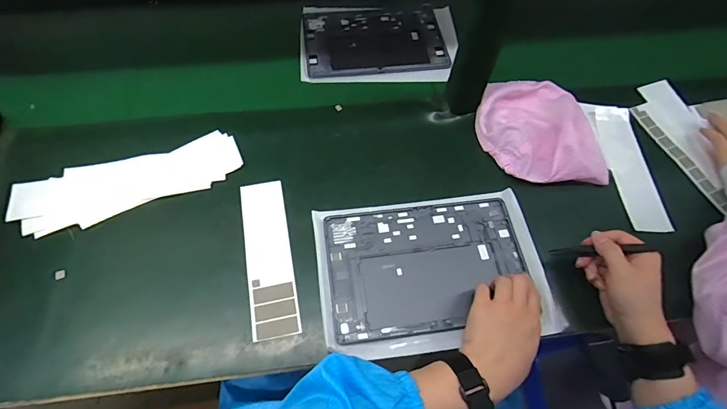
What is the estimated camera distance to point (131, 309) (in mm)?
485

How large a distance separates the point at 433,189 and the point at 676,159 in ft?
1.288

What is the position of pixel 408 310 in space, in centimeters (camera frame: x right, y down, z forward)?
(5.6, 13.2, 48.9)

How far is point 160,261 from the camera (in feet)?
1.694

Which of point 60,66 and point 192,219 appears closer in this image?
point 192,219

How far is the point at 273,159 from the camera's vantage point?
0.587 m

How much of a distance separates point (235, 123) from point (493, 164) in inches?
15.91

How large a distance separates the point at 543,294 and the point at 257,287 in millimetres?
359

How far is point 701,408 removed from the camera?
40.4 cm

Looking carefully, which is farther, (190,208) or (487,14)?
(190,208)

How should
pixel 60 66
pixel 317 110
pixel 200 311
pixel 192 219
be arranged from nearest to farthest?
pixel 200 311
pixel 192 219
pixel 317 110
pixel 60 66

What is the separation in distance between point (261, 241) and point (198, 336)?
5.38 inches

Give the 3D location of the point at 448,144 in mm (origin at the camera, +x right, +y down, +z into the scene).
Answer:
(129, -90, 598)

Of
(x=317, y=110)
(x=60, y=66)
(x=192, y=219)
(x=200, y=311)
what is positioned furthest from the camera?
(x=60, y=66)

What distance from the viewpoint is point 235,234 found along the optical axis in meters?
0.532

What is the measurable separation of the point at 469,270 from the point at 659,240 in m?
0.277

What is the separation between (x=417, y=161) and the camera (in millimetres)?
598

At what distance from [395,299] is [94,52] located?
0.732 meters

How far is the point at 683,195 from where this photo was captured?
605 mm

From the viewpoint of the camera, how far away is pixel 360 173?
0.601m

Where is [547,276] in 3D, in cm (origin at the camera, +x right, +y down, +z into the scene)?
(23.3, 9.1, 49.9)

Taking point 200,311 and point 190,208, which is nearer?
point 200,311

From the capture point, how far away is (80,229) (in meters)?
0.523
